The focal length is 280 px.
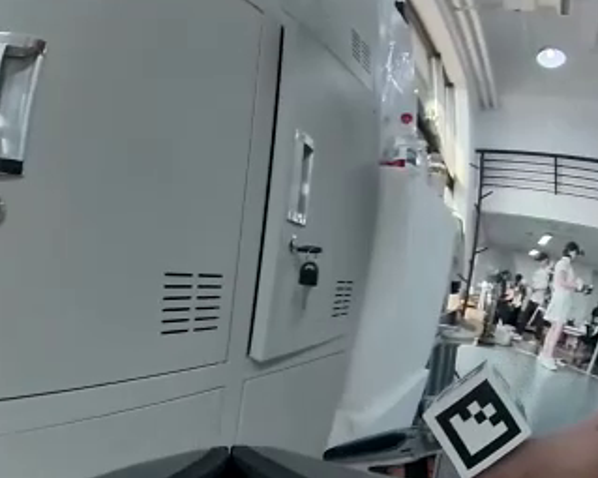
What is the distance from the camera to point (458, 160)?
5.573 meters

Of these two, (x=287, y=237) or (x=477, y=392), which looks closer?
(x=477, y=392)

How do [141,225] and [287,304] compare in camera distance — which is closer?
[141,225]

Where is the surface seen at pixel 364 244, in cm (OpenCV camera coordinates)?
(12.0, 0.9, 54.0)

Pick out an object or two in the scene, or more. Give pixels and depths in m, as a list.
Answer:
- door handle [2, 104]: 0.125 m

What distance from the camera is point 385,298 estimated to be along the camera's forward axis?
0.568 meters

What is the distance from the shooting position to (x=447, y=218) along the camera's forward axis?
831mm

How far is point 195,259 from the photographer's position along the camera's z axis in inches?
10.08

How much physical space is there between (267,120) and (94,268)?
24.6 cm

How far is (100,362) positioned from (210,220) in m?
0.168

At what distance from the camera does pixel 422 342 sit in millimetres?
806

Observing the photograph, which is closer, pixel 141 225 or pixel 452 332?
pixel 141 225

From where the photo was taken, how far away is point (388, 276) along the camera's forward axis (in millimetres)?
570

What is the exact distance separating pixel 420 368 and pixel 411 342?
0.752 ft

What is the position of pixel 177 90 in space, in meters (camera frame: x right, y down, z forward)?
(-0.100, -0.139, 0.236)

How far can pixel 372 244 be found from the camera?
0.572 metres

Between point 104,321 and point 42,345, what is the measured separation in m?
0.053

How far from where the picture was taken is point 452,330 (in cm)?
111.5
